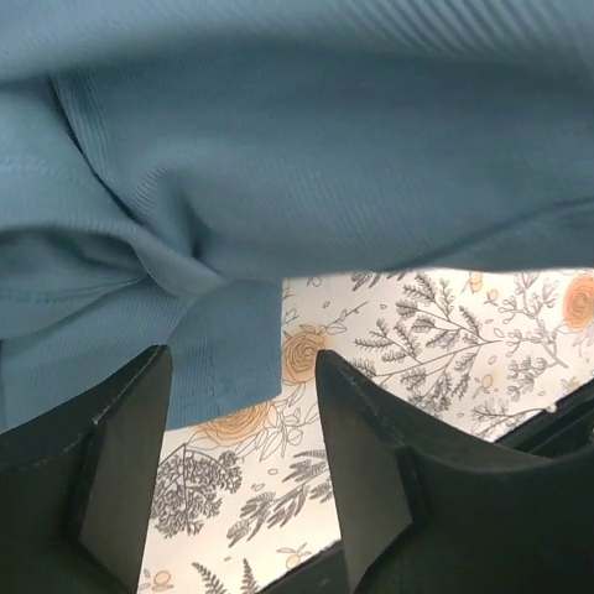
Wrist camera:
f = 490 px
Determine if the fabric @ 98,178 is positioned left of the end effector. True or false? true
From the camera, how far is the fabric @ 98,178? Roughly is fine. 127 millimetres
